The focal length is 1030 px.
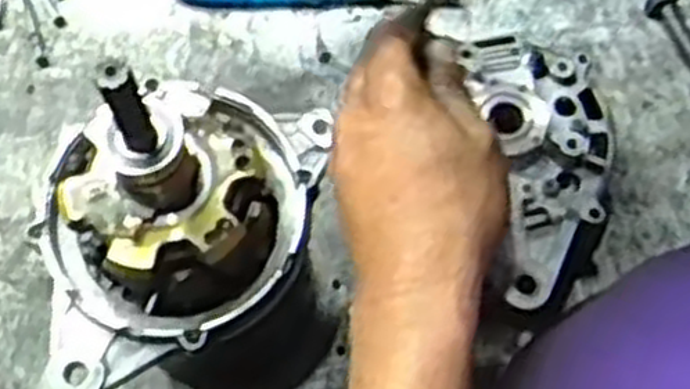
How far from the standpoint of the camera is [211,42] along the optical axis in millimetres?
701

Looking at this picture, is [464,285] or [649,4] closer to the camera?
[464,285]

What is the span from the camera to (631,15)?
2.322 ft

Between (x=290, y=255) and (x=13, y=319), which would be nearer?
(x=290, y=255)

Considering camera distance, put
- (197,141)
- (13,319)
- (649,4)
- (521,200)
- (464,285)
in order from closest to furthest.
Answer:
(464,285), (197,141), (521,200), (13,319), (649,4)

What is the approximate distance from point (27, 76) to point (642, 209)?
1.370 feet

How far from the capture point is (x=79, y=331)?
482 millimetres

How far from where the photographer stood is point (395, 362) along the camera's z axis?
41.9 centimetres

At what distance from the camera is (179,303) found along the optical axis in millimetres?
507

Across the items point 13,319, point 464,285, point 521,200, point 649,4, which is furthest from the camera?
point 649,4

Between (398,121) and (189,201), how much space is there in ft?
0.33

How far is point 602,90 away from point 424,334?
0.33 meters

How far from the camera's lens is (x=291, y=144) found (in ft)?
1.69

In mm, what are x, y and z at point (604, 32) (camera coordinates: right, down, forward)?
(176, -110, 704)

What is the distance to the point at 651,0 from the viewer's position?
0.70m

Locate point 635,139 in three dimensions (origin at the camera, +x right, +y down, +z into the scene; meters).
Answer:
(0.188, -0.036, 0.675)

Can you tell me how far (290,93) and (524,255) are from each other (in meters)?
0.22

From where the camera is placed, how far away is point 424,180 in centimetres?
43.6

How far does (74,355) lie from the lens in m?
0.48

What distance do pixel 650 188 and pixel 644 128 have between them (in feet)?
0.14

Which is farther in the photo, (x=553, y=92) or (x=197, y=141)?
(x=553, y=92)

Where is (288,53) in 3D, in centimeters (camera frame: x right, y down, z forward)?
(-3.8, -9.6, 69.7)

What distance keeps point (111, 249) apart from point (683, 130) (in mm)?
399
